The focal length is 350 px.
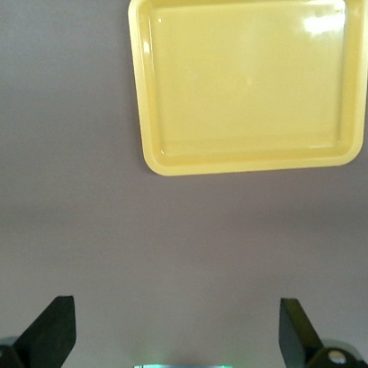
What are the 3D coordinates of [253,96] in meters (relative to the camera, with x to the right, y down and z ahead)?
(0.106, -0.133, 0.522)

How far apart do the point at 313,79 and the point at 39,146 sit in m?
0.43

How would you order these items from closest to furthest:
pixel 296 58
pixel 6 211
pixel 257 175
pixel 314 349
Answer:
pixel 314 349, pixel 296 58, pixel 257 175, pixel 6 211

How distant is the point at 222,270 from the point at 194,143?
0.756 feet

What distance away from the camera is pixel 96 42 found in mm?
509

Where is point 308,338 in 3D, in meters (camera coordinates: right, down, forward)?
(0.041, 0.052, 0.114)

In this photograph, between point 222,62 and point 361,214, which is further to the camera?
point 361,214

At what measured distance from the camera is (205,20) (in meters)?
0.49

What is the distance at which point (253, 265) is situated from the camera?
0.61 meters

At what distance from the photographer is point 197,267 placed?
0.61 meters

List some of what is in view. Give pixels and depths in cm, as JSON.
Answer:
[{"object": "yellow tray", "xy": [251, 72], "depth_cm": 51.2}]

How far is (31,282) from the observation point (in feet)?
2.08

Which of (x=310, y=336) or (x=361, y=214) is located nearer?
(x=310, y=336)

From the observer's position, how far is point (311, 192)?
0.56m

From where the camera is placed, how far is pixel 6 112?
1.787ft

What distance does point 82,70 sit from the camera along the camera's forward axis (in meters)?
0.52

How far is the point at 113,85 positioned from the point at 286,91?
0.26 metres

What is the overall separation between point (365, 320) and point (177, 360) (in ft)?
1.19
